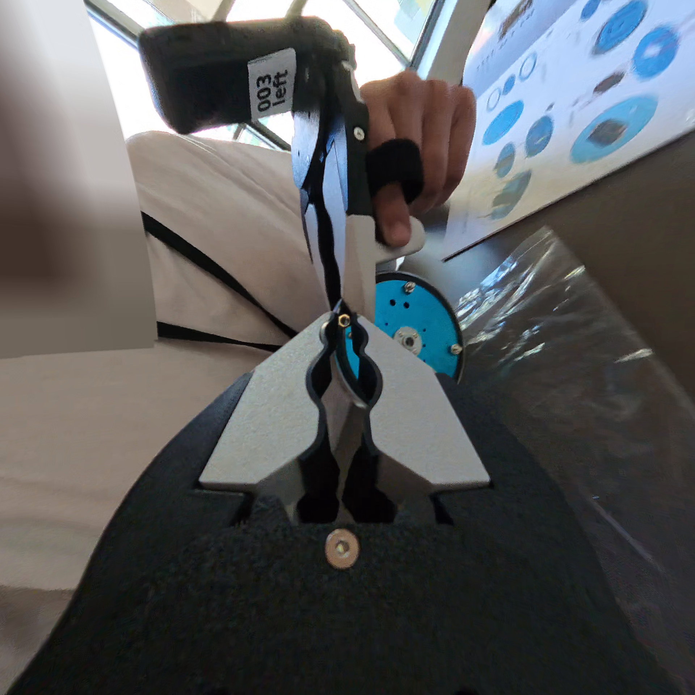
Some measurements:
From the viewpoint of this photo, the blue wheel located at <417, 323> is 0.183 metres away.
Point <626, 1> has a depth from the camera of 0.200 metres.
The estimated depth of point <565, 22> from the camera is 0.244 metres.
The distance separating point <17, 666> and the blue wheel located at <417, 323> is roughly 0.295 metres.
The camera is separated from point <522, 194> by 0.213 metres.
